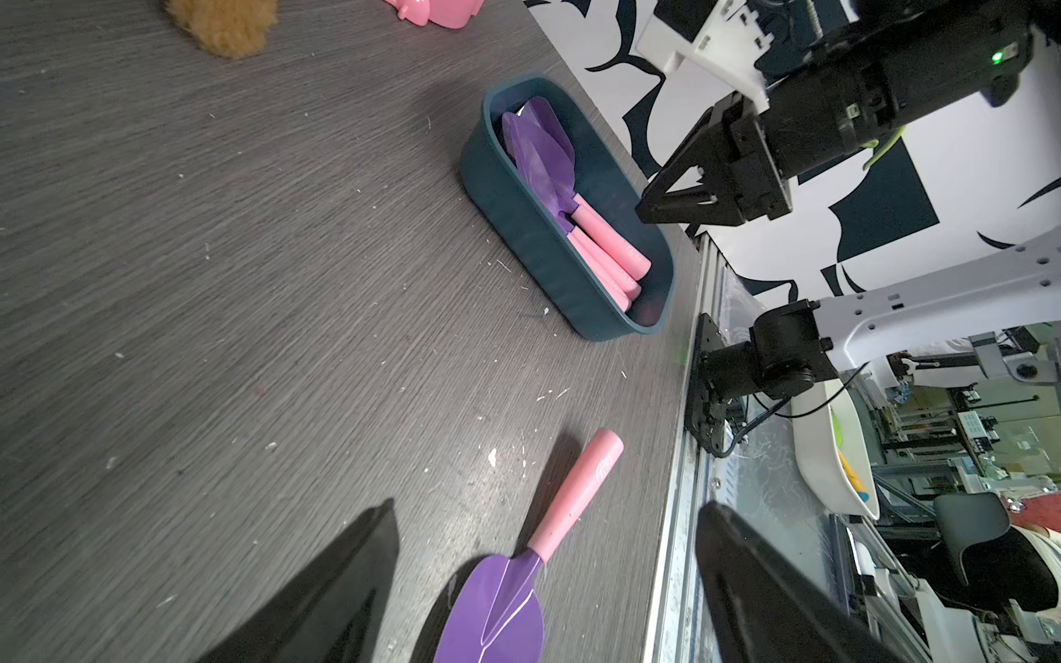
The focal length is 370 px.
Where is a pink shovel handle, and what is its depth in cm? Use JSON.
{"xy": [602, 452], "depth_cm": 28.7}
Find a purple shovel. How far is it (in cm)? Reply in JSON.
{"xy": [495, 625], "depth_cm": 22.3}
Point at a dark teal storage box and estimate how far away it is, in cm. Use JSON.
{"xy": [499, 191], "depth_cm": 30.4}
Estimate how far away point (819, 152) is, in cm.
22.4
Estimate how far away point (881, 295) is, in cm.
36.7
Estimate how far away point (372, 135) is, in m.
0.287
